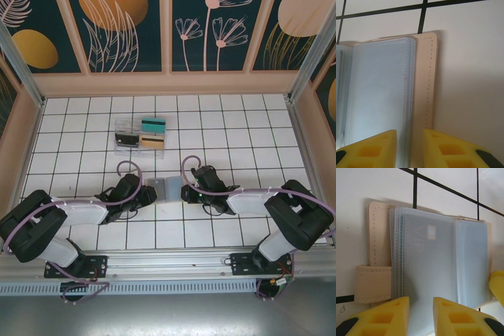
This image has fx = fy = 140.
1. pointing at the card holder at (x=382, y=87): required horizontal and vertical move
Slide 2.1 cm to the left and 2.3 cm up.
2. Give the along-axis distance from the fingertip plane to the card holder at (x=382, y=87).
Looks like 2.7 cm.
